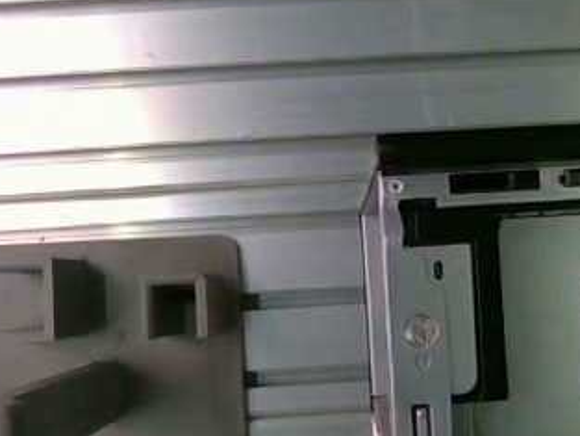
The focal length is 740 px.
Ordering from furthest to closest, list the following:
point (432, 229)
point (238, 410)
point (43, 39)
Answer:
point (43, 39), point (238, 410), point (432, 229)

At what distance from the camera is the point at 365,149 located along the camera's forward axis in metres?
0.385

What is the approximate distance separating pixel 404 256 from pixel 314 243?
0.577ft

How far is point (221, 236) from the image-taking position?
1.253 ft

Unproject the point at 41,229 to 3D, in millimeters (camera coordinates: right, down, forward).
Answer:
(-128, 6, 394)

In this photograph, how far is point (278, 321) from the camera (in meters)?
0.380

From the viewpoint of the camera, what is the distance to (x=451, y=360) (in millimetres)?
206

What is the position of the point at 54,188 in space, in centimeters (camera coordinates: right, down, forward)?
(-12.1, -1.5, 39.5)

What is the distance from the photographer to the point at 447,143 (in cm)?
21.1

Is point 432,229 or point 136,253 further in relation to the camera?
point 136,253

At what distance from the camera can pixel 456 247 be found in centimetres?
20.8

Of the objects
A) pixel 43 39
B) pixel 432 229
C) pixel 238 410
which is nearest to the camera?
pixel 432 229

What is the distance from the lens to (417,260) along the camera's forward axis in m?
0.207

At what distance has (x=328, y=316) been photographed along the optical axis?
1.241ft

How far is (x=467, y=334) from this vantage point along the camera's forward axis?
0.206 m

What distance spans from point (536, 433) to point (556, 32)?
9.69 inches

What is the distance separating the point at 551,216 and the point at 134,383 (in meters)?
0.240

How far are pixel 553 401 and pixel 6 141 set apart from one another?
30.7 centimetres

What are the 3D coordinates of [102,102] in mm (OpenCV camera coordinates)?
(-97, -60, 396)

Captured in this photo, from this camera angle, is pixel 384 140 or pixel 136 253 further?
pixel 136 253

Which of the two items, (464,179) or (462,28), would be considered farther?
(462,28)

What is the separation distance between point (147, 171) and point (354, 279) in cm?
12.2

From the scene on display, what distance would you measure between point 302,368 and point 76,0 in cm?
22.7
